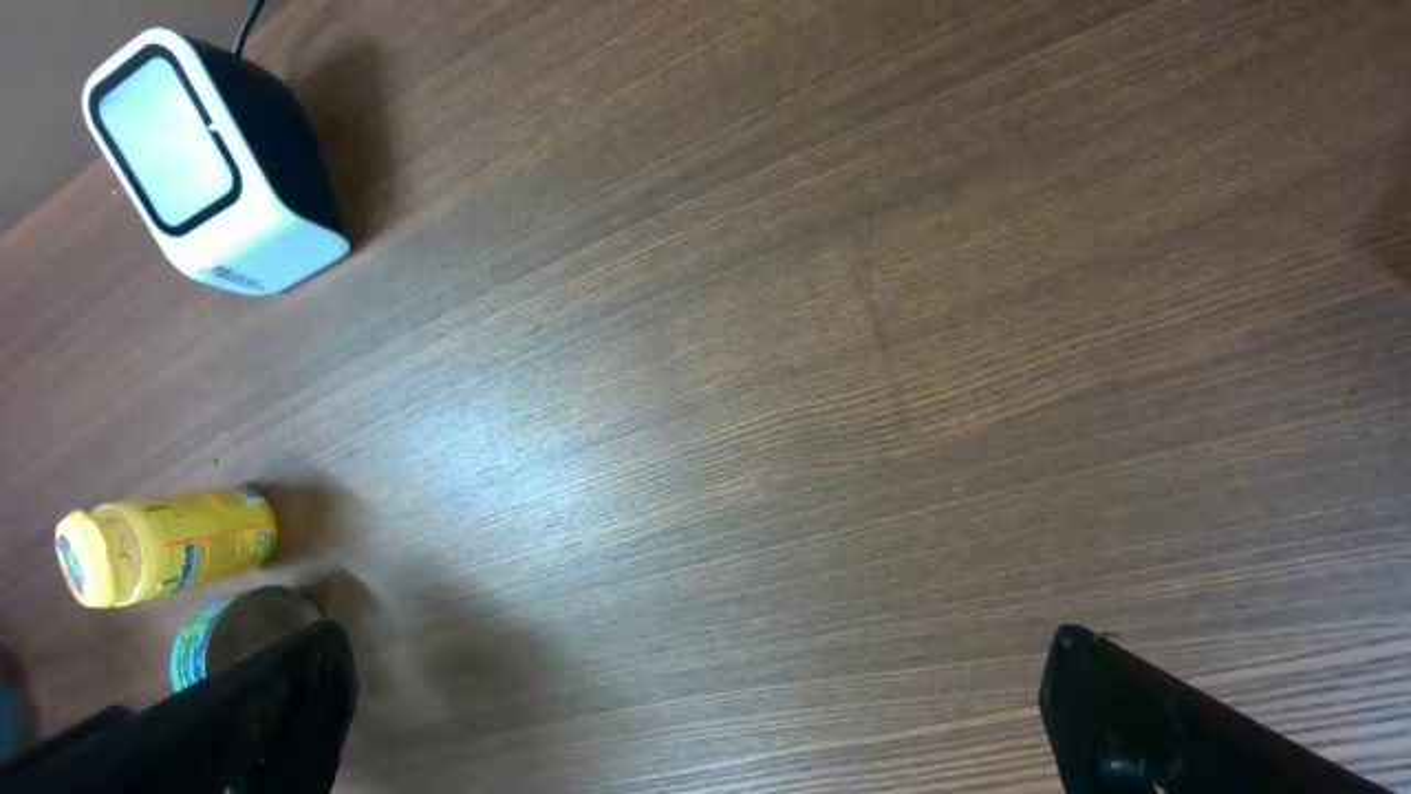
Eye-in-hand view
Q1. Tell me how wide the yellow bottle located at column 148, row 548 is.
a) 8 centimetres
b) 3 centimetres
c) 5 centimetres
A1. c) 5 centimetres

